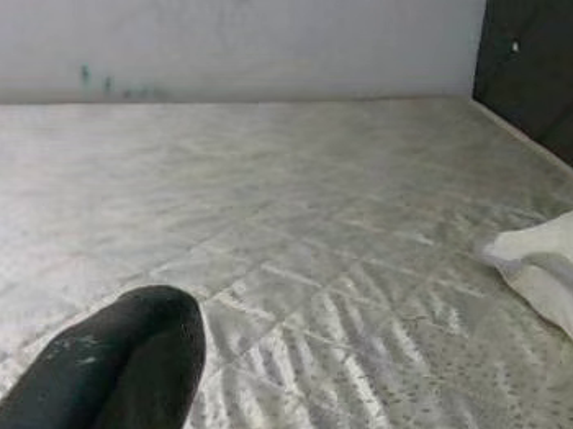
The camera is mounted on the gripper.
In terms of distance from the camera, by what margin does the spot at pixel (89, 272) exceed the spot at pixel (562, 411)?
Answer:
0.211 m farther.
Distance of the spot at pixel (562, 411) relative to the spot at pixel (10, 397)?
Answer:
~0.655 m
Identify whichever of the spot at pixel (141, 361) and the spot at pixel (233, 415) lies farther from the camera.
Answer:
I'd go with the spot at pixel (233, 415).
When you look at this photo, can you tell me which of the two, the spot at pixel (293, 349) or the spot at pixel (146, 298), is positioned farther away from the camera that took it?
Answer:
I think the spot at pixel (293, 349).
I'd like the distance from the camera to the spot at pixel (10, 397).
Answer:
Roughly 0.073 m.
